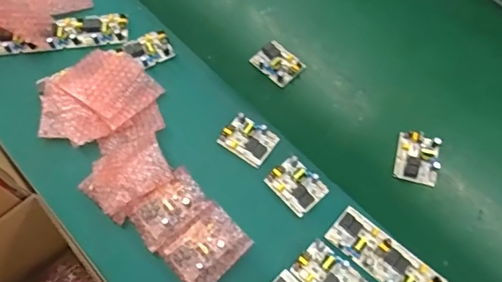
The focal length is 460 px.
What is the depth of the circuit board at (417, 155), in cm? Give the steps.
Edge pixels: (422, 132), (414, 182)
Real size ≈ 8.2 cm
Size in pixels = √((422 − 414)² + (182 − 132)²) = 51 px
Depth = focal length × real size / size in pixels = 460 × 8.2 / 51 = 74.0 cm
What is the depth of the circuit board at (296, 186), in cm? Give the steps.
Edge pixels: (275, 166), (314, 206)
Real size ≈ 8.6 cm
Size in pixels = √((314 − 275)² + (206 − 166)²) = 56 px
Depth = focal length × real size / size in pixels = 460 × 8.6 / 56 = 70.6 cm
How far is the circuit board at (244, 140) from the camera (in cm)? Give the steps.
Edge pixels: (226, 125), (270, 153)
Real size ≈ 8.4 cm
Size in pixels = √((270 − 226)² + (153 − 125)²) = 52 px
Depth = focal length × real size / size in pixels = 460 × 8.4 / 52 = 74.3 cm
